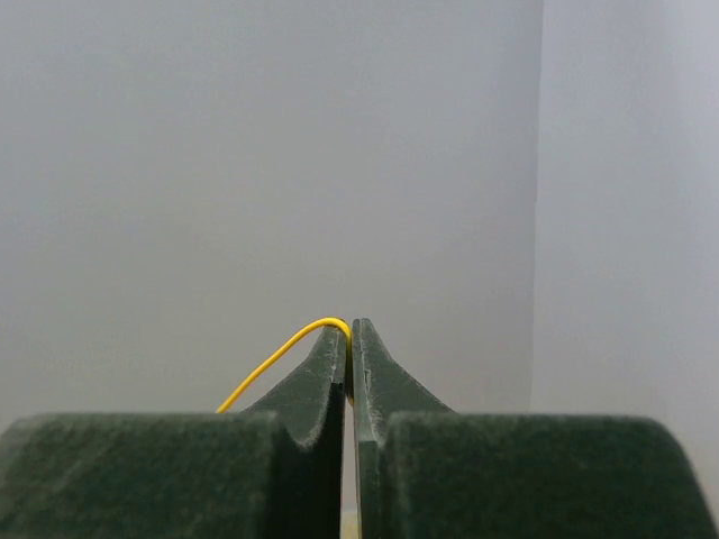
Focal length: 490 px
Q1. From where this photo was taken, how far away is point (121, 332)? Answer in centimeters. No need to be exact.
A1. 70 cm.

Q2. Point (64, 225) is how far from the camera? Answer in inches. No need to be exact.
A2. 26 in.

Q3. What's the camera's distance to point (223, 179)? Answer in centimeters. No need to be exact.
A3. 65 cm.

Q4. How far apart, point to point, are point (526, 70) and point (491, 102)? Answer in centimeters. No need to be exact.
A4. 6 cm.

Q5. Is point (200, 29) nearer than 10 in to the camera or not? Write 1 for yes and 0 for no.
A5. 0

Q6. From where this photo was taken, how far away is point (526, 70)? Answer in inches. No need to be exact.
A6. 26 in.

